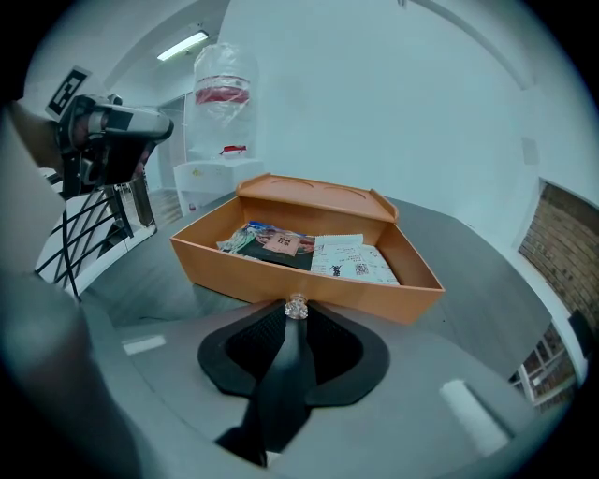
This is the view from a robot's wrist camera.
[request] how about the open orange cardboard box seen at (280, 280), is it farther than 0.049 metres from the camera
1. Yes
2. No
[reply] 1.
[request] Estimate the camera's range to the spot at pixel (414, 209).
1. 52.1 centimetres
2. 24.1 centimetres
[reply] 1.
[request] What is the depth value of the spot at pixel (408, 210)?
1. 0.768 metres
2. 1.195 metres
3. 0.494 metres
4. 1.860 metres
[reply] 3.
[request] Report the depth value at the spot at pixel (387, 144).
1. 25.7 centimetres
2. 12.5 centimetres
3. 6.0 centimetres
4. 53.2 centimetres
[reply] 4.
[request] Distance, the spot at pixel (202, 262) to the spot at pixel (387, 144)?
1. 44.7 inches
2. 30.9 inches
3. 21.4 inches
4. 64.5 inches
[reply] 2.
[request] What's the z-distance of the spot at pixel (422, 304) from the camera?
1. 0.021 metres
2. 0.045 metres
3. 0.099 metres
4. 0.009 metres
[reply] 3.
